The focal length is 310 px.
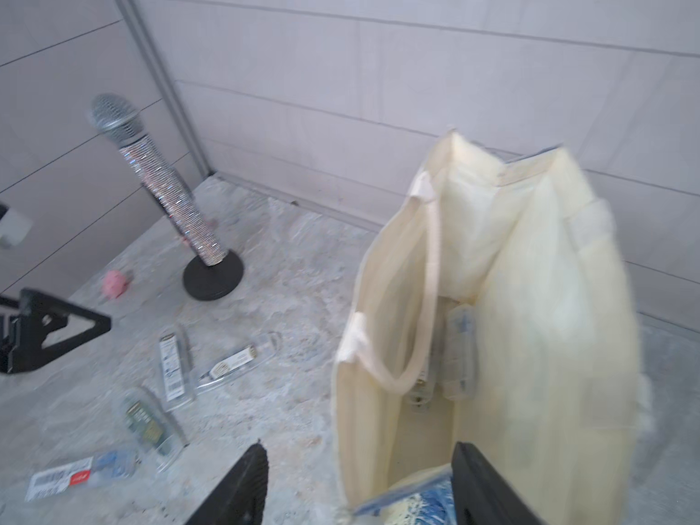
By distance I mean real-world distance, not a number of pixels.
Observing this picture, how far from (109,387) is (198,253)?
0.244 meters

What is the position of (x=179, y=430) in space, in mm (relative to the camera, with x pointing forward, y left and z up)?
(444, 249, -229)

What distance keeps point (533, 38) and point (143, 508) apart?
721 millimetres

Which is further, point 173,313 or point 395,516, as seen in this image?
point 173,313

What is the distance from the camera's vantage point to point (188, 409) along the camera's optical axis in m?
0.463

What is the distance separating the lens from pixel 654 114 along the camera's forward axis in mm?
350

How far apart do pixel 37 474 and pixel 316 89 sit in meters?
0.669

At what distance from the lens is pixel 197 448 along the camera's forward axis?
0.427 meters

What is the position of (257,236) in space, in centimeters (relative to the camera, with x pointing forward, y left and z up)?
(68.2, 20.1, 5.1)

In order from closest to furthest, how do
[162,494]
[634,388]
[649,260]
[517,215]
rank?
[634,388] < [517,215] < [162,494] < [649,260]

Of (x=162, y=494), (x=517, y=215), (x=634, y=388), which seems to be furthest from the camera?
(x=162, y=494)

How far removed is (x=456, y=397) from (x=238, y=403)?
1.046 ft

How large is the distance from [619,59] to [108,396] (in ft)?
2.635

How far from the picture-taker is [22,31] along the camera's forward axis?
20.74 inches

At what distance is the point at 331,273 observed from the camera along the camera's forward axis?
1.976ft

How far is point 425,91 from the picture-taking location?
1.507 ft

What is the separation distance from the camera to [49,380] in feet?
1.679

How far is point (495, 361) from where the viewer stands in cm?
34.9

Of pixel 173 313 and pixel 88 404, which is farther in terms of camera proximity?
pixel 173 313

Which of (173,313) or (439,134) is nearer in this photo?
(439,134)

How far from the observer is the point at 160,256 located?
669mm

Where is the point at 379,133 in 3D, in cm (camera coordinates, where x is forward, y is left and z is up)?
(54.1, -5.2, 20.7)

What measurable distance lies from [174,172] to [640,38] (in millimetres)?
564
